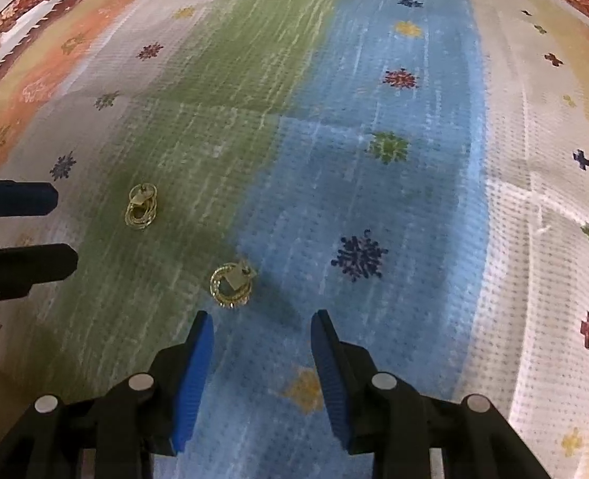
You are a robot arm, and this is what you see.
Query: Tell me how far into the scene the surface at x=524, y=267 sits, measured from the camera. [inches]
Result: 5.2 in
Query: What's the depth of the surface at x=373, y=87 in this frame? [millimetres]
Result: 177 mm
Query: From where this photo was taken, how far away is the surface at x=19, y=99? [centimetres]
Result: 21.6 cm
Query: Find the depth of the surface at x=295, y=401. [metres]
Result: 0.118 m
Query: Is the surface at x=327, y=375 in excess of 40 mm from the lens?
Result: yes
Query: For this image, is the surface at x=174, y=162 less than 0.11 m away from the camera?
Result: no
